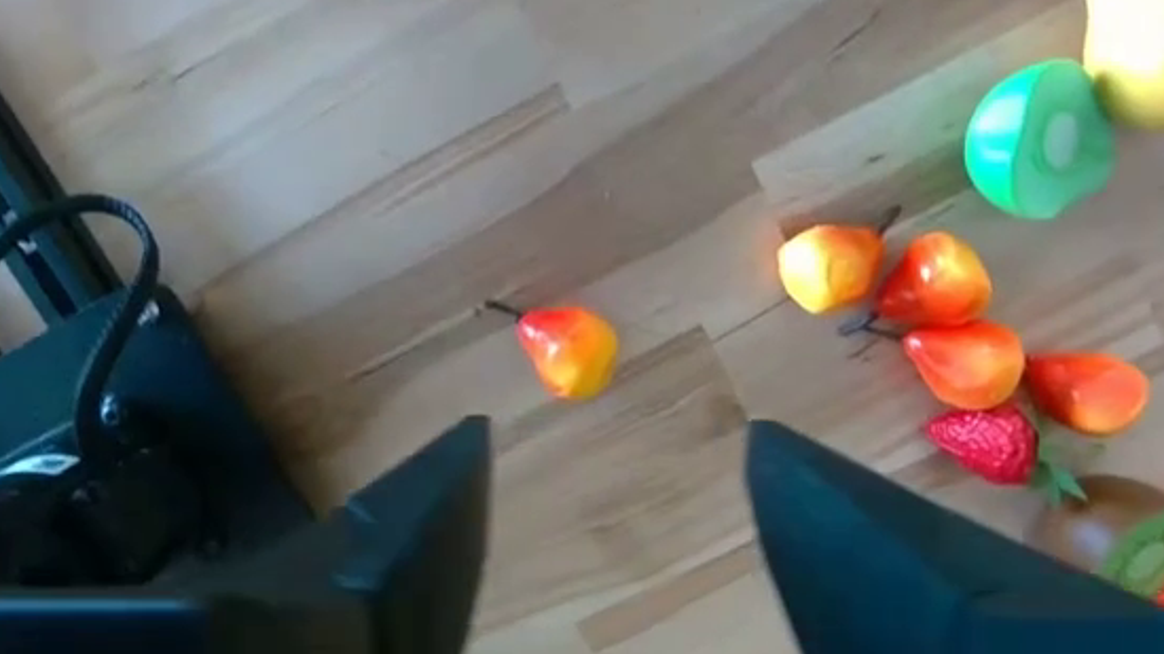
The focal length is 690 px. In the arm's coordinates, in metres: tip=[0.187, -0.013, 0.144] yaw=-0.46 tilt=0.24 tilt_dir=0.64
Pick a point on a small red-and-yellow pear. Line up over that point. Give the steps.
Small red-and-yellow pear: at (568, 350)
Going straight down, the gripper lands at: (544, 340)
Offset right in the image ≈ 0.007 m
Offset up in the image ≈ -0.003 m
Image right, in the arm's axes = (cos(yaw), sin(yaw)) = (cos(-0.46), sin(-0.46)) = (0.896, -0.444)
Image up, in the arm's axes = (-sin(yaw), cos(yaw)) = (0.444, 0.896)
Move = offset right * image right + offset up * image up = 0.007 * (0.896, -0.444) + (-0.003) * (0.444, 0.896) = (0.005, -0.006) m
Goal = tip + move = (0.187, -0.013) + (0.005, -0.006) = (0.192, -0.019) m
Length of the move = sqrt(0.005^2 + (-0.006)^2) = 0.008 m
Lined up before the move (within 0.02 m)? 0.008 < 0.02, so yes
